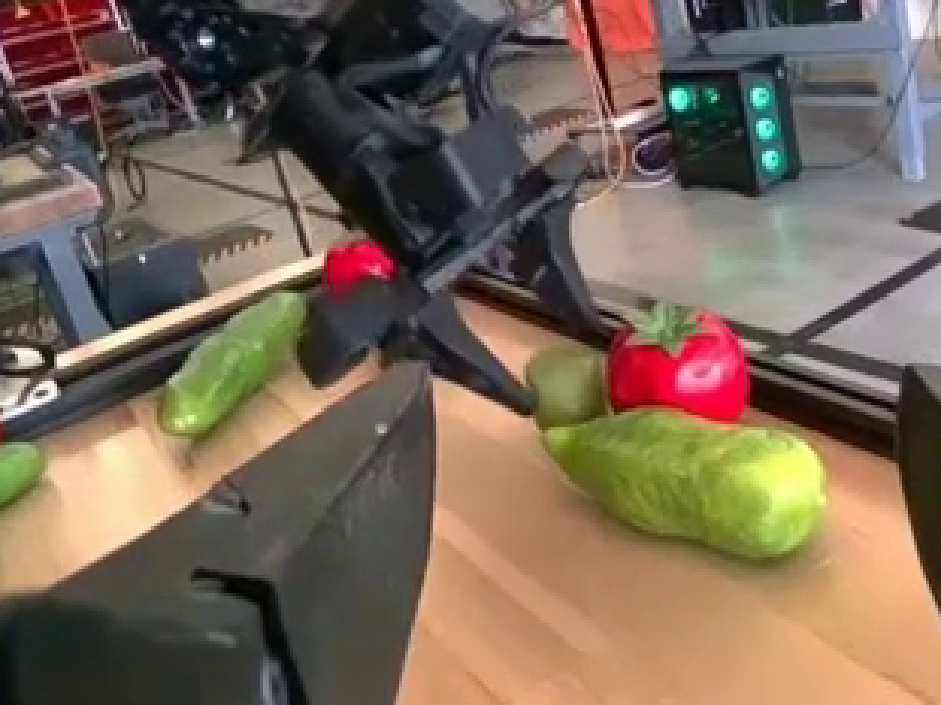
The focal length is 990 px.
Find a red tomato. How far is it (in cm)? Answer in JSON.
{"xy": [679, 358], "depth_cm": 44.2}
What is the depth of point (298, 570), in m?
0.06
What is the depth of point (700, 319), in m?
0.46
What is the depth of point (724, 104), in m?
3.70
